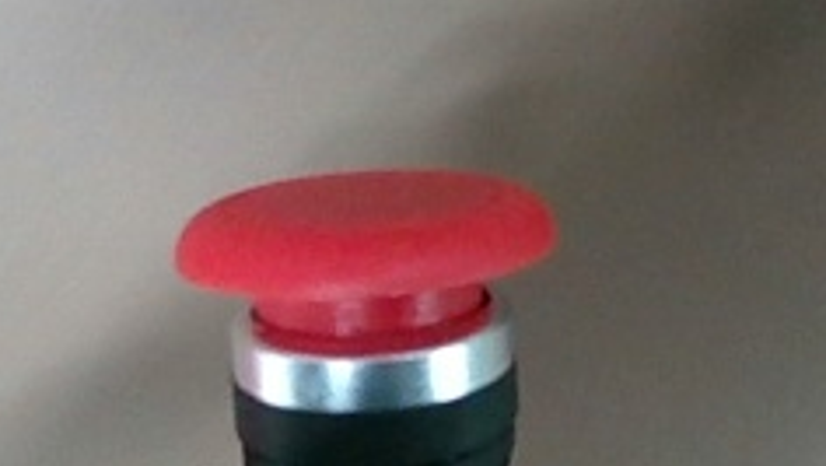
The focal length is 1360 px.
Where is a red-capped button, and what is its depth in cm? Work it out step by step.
Location: (358, 261)
Endpoints: (176, 262), (526, 262)
Apparent size = 526 - 176 = 350 px
True size ≈ 3.6 cm
Distance = focal length * true size / apparent size = 1360 * 3.6 / 350 = 14.0 cm
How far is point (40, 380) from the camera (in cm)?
22.7
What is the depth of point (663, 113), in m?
0.227
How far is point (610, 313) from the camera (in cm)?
23.3
